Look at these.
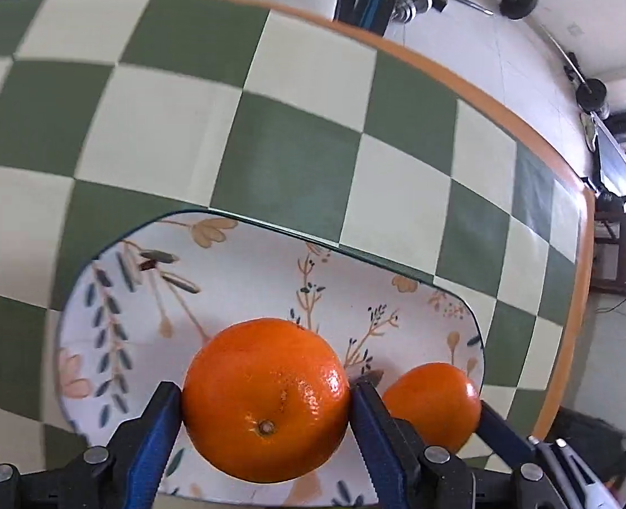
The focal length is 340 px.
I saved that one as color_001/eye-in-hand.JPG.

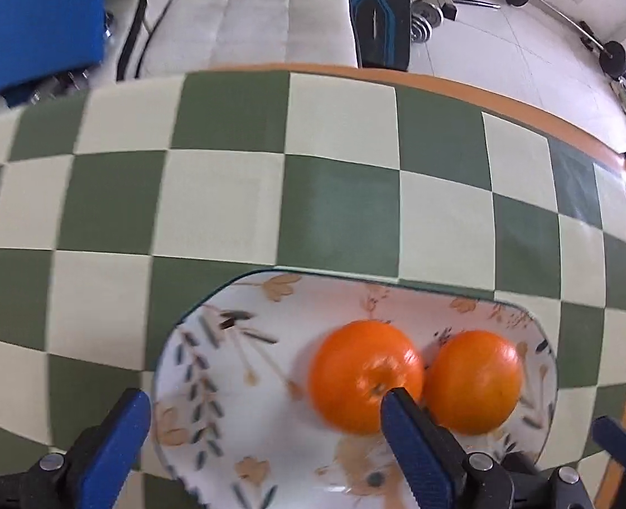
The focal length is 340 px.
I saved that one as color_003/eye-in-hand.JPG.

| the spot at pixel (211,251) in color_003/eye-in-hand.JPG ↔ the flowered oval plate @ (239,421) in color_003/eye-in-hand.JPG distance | 106 millimetres |
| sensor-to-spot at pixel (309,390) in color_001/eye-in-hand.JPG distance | 97 millimetres |
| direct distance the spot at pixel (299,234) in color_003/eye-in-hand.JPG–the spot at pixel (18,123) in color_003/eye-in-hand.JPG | 269 millimetres |
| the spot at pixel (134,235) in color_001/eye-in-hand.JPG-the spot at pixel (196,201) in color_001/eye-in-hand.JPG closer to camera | the spot at pixel (134,235) in color_001/eye-in-hand.JPG |
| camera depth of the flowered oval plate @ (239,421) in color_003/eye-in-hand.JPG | 183 millimetres |
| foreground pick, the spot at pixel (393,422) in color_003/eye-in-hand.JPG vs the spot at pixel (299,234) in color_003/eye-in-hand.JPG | the spot at pixel (393,422) in color_003/eye-in-hand.JPG |
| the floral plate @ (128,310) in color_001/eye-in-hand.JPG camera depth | 153 millimetres |
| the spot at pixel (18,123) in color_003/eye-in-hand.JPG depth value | 202 millimetres |
